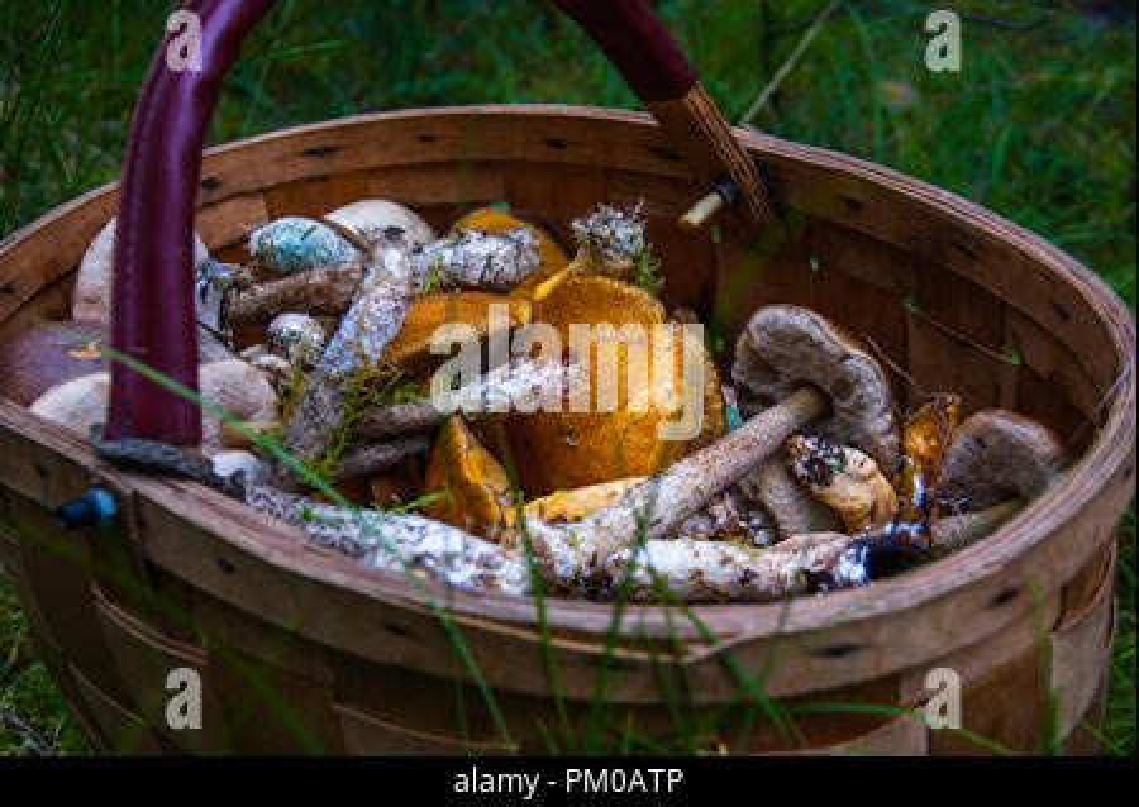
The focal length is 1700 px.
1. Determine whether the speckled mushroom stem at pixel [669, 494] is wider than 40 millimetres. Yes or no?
No.
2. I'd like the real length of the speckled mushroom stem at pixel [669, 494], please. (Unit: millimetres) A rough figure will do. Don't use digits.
One hundred eight millimetres.
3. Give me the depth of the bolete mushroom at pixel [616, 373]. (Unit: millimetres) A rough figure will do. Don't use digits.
Five hundred seventy-three millimetres.
